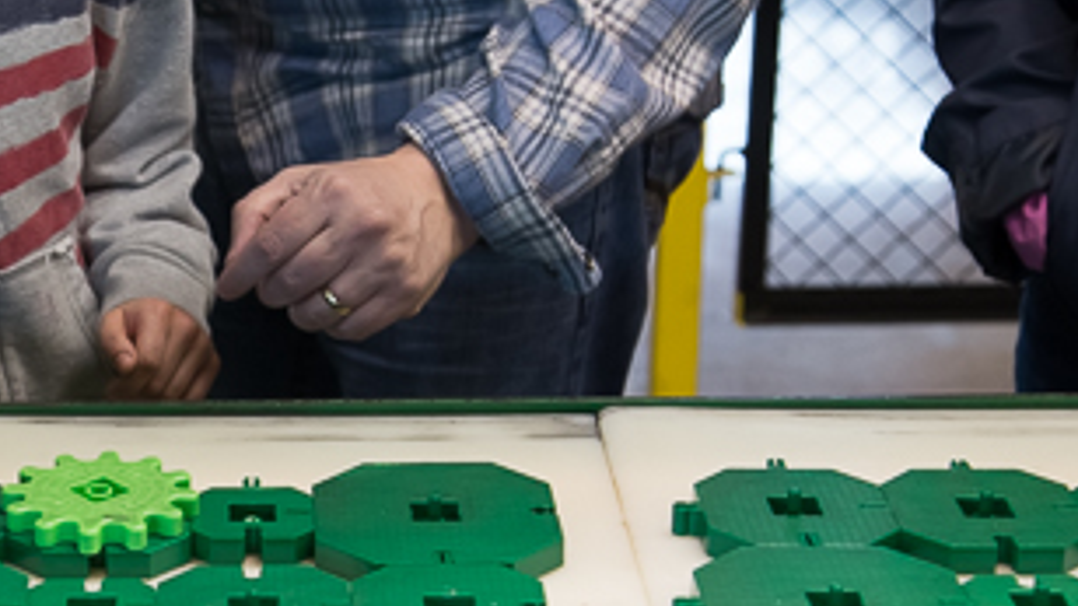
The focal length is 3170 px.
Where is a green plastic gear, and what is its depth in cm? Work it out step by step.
Pixel: (99, 502)
Edges: (8, 506), (194, 499)
Apparent size = √((194 - 8)² + (506 - 499)²) = 186 px
Physical size ≈ 10.9 cm
Depth = focal length × physical size / apparent size = 3170 × 10.9 / 186 = 185.8 cm
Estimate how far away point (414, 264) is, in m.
2.110
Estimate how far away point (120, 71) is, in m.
2.256
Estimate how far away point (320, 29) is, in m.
2.303
